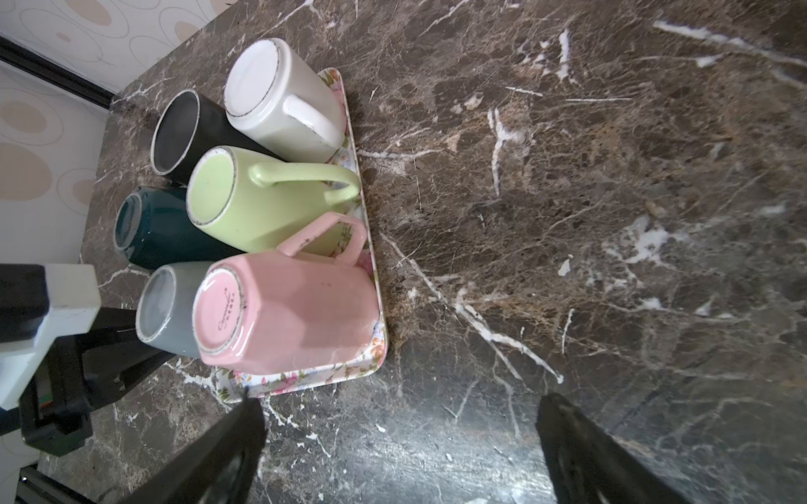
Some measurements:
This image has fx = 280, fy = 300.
- Relative to my fingertips, how far to the side is the pink mug at column 284, row 305?
- left 6.7 cm
- Gripper aimed at the green mug at column 253, row 198, within 5 cm? Reply YES or NO.
- NO
- Tell me the sideways distance I'd have to cover to line up with the tray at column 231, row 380.
- left 18.5 cm
- Give the along-axis distance from the fingertip plane to the pink mug at column 284, row 305.
- 6.5 cm
- In the direction the fingers point, how far is the tray ahead of the jaws?
- 14.8 cm
